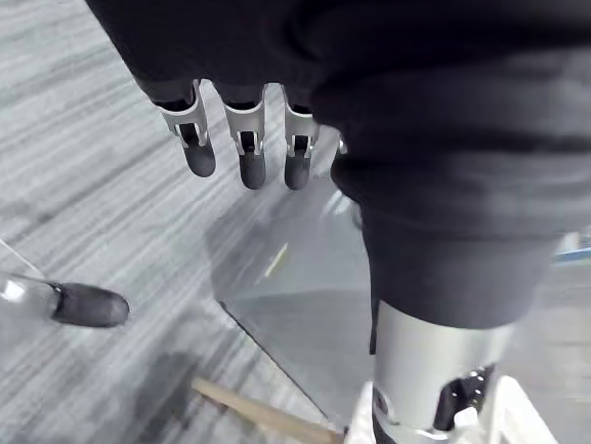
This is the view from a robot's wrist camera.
> Is the surface at (20, 404) less than 20 centimeters away from where the picture was taken? True or false?
False
> If I drew a straight line from the surface at (433, 202) to the surface at (216, 282), how long would it be (cm)? Number only.
63.4
> How far back from the lens is the surface at (179, 121) (cm)? Number only.
13.7
> Find the depth of the surface at (433, 202). In cm, please. Number only.
6.0
> The surface at (449, 265) — depth (cm)? Number only.
7.0
> Say the depth of the surface at (402, 405). In cm, please. Number only.
12.3
